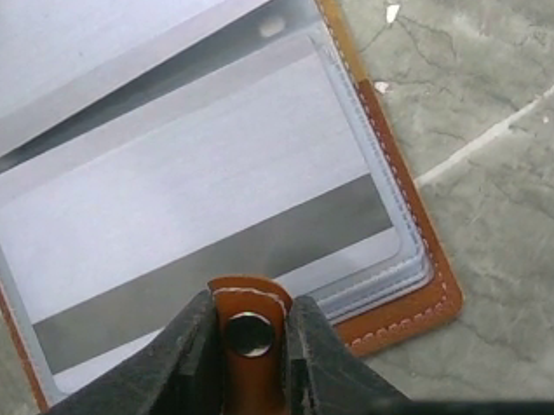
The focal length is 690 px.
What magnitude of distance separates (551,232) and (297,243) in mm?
58

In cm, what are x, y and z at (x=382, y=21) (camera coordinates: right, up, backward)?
(2.5, 4.4, -16.3)

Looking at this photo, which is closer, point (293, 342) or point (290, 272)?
point (293, 342)

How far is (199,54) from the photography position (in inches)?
6.28

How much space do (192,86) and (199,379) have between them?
7.9cm

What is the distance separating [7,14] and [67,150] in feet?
0.120

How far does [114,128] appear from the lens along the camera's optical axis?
16.1cm

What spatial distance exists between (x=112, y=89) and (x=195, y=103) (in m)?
0.020

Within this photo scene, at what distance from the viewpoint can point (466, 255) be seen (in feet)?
0.514

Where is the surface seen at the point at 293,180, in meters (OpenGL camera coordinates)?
(0.004, 0.006, -0.153)

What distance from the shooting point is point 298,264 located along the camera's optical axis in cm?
15.2

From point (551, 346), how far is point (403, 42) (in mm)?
77

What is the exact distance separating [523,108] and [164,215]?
0.086m

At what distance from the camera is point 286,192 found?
0.501 ft

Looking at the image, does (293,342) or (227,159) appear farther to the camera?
(227,159)

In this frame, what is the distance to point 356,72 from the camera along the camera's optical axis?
161mm

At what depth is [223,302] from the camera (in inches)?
5.69

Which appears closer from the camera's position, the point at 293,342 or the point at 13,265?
the point at 293,342

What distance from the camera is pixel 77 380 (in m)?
0.158

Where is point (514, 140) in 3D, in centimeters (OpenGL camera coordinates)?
(5.4, 1.5, -15.7)

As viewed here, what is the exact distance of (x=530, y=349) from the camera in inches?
6.02
